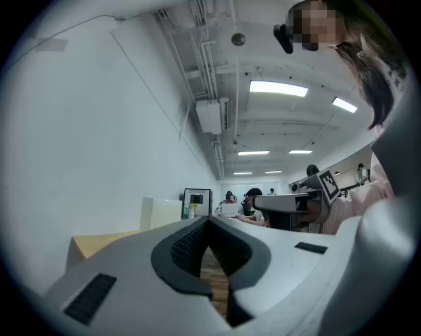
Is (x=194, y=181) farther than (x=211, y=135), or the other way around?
(x=211, y=135)

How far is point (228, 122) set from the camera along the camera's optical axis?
2.222 m

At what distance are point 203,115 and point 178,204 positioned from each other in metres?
1.919

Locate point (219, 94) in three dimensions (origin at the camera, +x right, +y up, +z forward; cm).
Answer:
(22.2, 170.8, 197.0)

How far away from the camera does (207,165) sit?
143.76 inches

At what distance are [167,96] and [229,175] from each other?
5074 mm

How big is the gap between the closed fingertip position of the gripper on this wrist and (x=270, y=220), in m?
0.120

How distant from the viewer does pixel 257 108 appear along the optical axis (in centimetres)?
224.5

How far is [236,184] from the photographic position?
542.1cm

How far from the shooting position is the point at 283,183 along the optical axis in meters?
5.059

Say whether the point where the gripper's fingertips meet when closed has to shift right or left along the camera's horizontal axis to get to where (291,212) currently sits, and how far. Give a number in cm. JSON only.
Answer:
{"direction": "right", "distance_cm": 11.9}

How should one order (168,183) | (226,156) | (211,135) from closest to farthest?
(168,183) → (211,135) → (226,156)

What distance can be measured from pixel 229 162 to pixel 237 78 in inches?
180.26

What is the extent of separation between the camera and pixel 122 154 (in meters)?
0.615

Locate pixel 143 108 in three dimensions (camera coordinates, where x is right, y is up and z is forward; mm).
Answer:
(-629, 570, 761)

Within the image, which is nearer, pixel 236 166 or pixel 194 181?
pixel 194 181

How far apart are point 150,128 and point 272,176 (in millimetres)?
6178

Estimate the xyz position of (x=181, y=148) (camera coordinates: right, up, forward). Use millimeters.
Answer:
(-475, 334, 1645)

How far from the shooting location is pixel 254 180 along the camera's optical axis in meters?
5.360

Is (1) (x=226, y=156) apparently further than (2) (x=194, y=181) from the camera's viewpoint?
Yes

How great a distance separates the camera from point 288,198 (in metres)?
0.127

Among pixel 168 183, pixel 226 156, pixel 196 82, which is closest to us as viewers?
pixel 168 183

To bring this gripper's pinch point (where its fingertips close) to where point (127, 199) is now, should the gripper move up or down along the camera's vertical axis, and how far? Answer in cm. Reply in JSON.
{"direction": "down", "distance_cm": 20.1}

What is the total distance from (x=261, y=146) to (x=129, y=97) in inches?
185.35

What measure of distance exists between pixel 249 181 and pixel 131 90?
5777 millimetres

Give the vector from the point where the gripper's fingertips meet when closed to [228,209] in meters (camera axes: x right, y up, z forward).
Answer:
(0.345, -0.703, 1.591)

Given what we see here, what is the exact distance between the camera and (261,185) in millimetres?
5223
